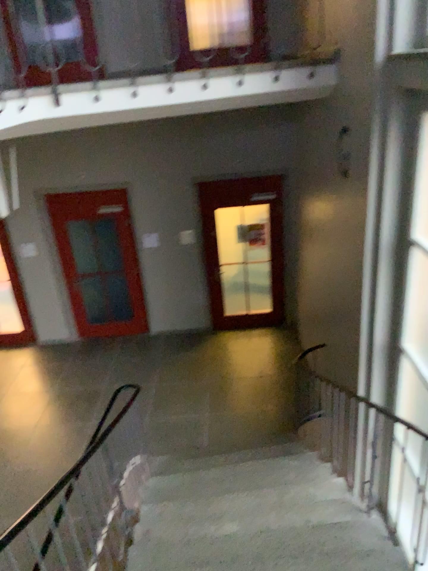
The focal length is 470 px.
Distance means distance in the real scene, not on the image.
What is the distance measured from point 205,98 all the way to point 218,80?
180 mm

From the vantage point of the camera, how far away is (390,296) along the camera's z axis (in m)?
3.54

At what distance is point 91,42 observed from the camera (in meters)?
3.28

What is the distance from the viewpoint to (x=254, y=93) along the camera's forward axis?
3900 mm

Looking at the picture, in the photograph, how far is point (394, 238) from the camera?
3.37 meters

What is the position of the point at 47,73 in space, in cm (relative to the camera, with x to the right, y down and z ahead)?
(-115, -143, 327)

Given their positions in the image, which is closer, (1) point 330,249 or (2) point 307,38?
(2) point 307,38

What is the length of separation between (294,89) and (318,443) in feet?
10.5

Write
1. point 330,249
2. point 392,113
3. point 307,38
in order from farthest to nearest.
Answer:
point 330,249 → point 307,38 → point 392,113

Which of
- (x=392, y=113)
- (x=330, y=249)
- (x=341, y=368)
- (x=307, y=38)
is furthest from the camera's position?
(x=330, y=249)

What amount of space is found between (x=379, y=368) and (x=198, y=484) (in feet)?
5.91

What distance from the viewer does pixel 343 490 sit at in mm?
3535

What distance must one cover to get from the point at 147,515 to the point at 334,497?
1392 mm

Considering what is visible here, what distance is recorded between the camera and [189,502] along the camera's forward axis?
3662mm

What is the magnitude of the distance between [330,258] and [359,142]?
5.60 ft

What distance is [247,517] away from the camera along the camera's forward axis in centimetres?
327

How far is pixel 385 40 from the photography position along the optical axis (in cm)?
291

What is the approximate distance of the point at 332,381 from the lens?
4266 mm

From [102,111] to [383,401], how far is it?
10.3 feet

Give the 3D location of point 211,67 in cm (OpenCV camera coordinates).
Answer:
(-1, -163, 362)

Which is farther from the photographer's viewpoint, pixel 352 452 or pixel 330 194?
pixel 330 194

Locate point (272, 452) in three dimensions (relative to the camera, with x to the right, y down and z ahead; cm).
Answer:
(58, 170, 462)
